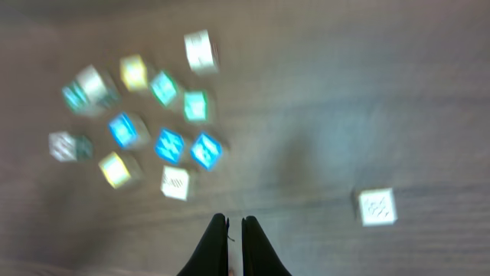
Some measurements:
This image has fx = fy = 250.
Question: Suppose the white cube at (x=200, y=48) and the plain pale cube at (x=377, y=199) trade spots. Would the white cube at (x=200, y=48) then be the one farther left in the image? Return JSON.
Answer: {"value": "no"}

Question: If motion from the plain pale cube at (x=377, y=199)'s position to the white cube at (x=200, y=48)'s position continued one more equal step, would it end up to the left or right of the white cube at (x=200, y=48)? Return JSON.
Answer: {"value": "left"}

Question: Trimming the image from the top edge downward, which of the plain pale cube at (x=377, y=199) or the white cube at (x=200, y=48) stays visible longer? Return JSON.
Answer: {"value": "the plain pale cube"}

